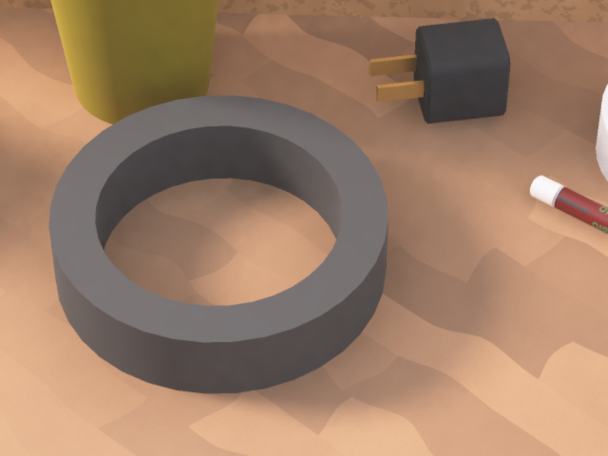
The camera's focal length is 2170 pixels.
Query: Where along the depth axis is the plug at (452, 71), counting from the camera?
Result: The depth is 0.710m.
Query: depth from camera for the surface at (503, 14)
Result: 0.763m, roughly.
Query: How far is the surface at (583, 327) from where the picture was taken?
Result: About 0.669m.
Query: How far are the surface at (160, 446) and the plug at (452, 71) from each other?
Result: That's roughly 0.164m.
